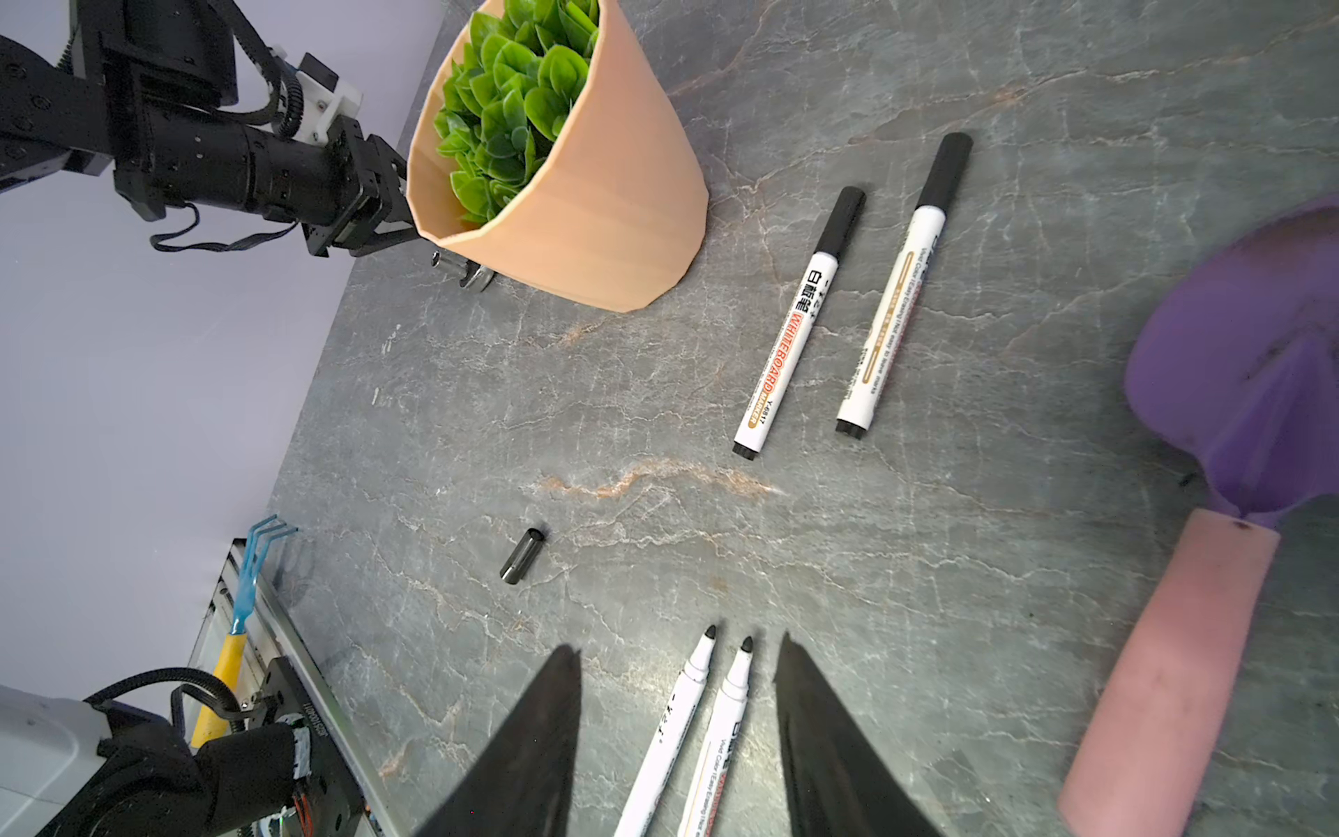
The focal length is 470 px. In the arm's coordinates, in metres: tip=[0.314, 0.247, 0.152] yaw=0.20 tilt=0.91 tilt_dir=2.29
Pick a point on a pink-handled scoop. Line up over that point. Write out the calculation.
Pink-handled scoop: pixel (1234, 361)
Where the gripper would land: (840, 603)
Gap right in the picture ≈ 0.131 m
Gap up in the picture ≈ 0.072 m
Picture right, in the arm's axes = (cos(yaw), sin(yaw)) = (cos(0.20), sin(0.20)) = (0.980, 0.199)
Picture up, in the arm's axes = (-sin(yaw), cos(yaw)) = (-0.199, 0.980)
Move = gap right × picture right + gap up × picture up = 0.131 × (0.980, 0.199) + 0.072 × (-0.199, 0.980) = (0.114, 0.097) m
Goal = tip + move = (0.314, 0.247) + (0.114, 0.097) = (0.428, 0.344) m
Distance to move = √(0.114² + 0.097²) = 0.150 m
Lined up already (within 0.02 m)? 0.150 ≥ 0.02, so no
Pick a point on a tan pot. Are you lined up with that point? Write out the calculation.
Tan pot: pixel (597, 234)
Where the gripper would land: (840, 603)
Gap right in the picture ≈ -0.074 m
Gap up in the picture ≈ 0.155 m
Picture right, in the arm's axes = (cos(yaw), sin(yaw)) = (cos(0.20), sin(0.20)) = (0.980, 0.199)
Picture up, in the arm's axes = (-sin(yaw), cos(yaw)) = (-0.199, 0.980)
Move = gap right × picture right + gap up × picture up = -0.074 × (0.980, 0.199) + 0.155 × (-0.199, 0.980) = (-0.103, 0.137) m
Goal = tip + move = (0.314, 0.247) + (-0.103, 0.137) = (0.211, 0.384) m
Distance to move = √((-0.103)² + 0.137²) = 0.171 m
Lined up (within 0.02 m)? 0.171 ≥ 0.02, so no
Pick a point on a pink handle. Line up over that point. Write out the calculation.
Pink handle: pixel (1146, 748)
Where the gripper would land: (840, 603)
Gap right in the picture ≈ 0.088 m
Gap up in the picture ≈ -0.031 m
Picture right, in the arm's axes = (cos(yaw), sin(yaw)) = (cos(0.20), sin(0.20)) = (0.980, 0.199)
Picture up, in the arm's axes = (-sin(yaw), cos(yaw)) = (-0.199, 0.980)
Move = gap right × picture right + gap up × picture up = 0.088 × (0.980, 0.199) + (-0.031) × (-0.199, 0.980) = (0.092, -0.013) m
Goal = tip + move = (0.314, 0.247) + (0.092, -0.013) = (0.406, 0.234) m
Distance to move = √(0.092² + (-0.013)²) = 0.093 m
Lined up already (within 0.02 m)? 0.093 ≥ 0.02, so no
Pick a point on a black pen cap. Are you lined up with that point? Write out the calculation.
Black pen cap: pixel (955, 146)
Where the gripper would land: (840, 603)
Gap right in the picture ≈ 0.073 m
Gap up in the picture ≈ 0.184 m
Picture right, in the arm's axes = (cos(yaw), sin(yaw)) = (cos(0.20), sin(0.20)) = (0.980, 0.199)
Picture up, in the arm's axes = (-sin(yaw), cos(yaw)) = (-0.199, 0.980)
Move = gap right × picture right + gap up × picture up = 0.073 × (0.980, 0.199) + 0.184 × (-0.199, 0.980) = (0.035, 0.195) m
Goal = tip + move = (0.314, 0.247) + (0.035, 0.195) = (0.349, 0.442) m
Distance to move = √(0.035² + 0.195²) = 0.198 m
Lined up (within 0.02 m)? 0.198 ≥ 0.02, so no
